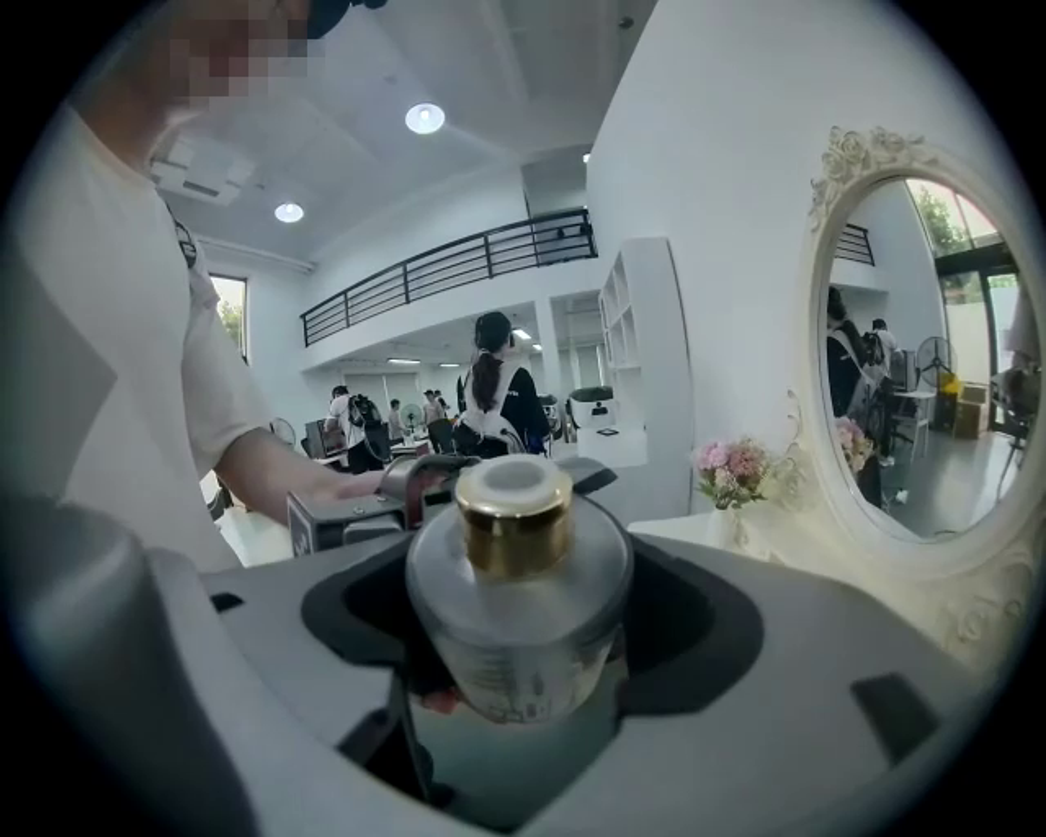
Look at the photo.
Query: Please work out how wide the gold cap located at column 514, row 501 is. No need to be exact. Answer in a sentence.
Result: I'd put it at 32 mm.
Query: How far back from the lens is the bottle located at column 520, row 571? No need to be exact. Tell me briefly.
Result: Estimated at 70 mm.
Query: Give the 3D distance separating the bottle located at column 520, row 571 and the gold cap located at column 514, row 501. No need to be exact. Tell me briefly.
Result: About 24 mm, straight-line.
